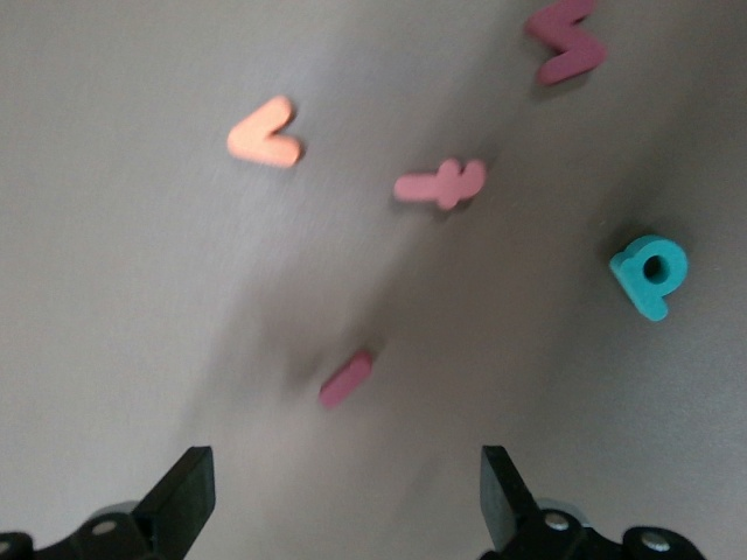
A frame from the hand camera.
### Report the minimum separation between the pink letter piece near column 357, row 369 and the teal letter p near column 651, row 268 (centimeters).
10.4

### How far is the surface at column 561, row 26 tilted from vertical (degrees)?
79

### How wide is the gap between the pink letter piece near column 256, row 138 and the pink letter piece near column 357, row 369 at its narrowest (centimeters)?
8.1

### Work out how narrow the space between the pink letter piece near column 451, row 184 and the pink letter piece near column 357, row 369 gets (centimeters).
6.6

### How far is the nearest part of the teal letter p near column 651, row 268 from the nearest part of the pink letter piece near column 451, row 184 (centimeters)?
6.2

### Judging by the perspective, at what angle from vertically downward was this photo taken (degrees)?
15

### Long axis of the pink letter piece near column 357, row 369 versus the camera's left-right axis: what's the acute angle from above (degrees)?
47

